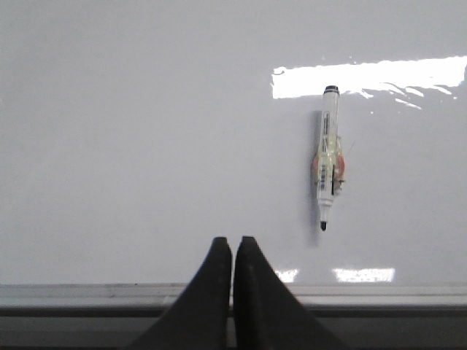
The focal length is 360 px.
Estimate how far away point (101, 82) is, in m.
0.381
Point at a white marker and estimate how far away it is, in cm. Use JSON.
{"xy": [330, 169], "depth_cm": 32.6}
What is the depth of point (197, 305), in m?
0.075
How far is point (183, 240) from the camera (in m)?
0.330
